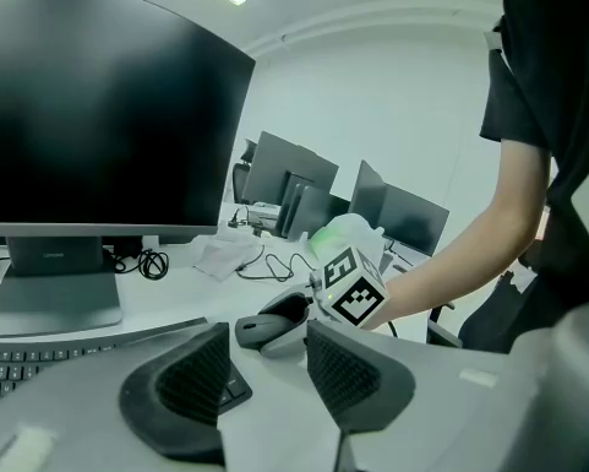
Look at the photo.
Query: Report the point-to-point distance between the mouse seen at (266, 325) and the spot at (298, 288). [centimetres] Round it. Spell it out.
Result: Eight centimetres.
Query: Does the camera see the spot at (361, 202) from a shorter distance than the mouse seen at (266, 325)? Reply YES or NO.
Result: NO.
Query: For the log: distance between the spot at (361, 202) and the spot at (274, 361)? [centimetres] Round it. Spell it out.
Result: Seventy-nine centimetres.
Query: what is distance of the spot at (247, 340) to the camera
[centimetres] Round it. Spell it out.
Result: Twenty-four centimetres.
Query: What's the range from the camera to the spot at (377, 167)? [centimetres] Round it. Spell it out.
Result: One hundred fifty-two centimetres.
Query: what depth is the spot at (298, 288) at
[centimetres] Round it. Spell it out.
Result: Thirty-two centimetres.
